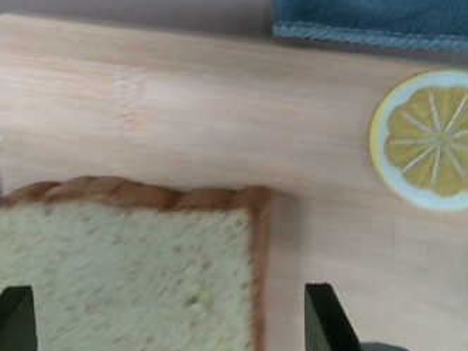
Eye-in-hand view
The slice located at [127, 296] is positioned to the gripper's left.
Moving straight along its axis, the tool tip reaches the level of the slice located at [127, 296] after 87 millimetres.
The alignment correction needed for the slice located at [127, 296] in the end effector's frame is 25 millimetres to the left and 42 millimetres down.
